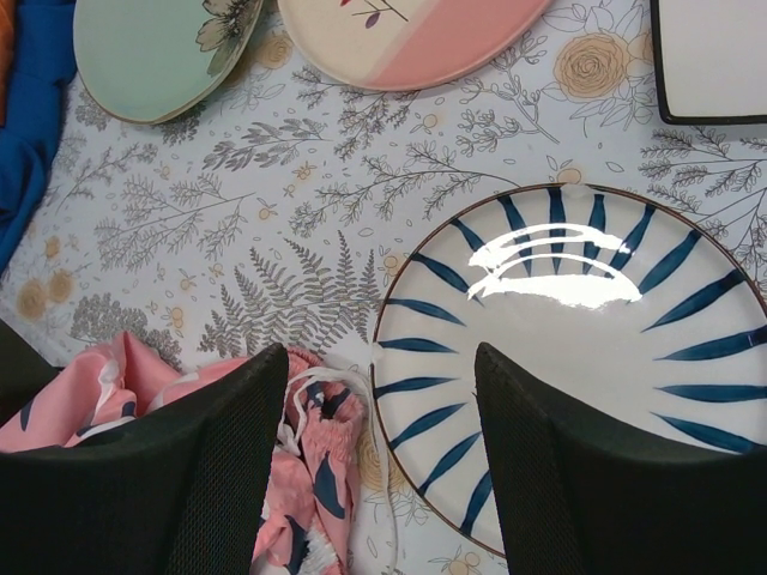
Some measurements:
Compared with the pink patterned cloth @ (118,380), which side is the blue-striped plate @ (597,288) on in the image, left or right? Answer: Right.
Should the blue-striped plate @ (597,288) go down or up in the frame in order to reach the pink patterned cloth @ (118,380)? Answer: Down.
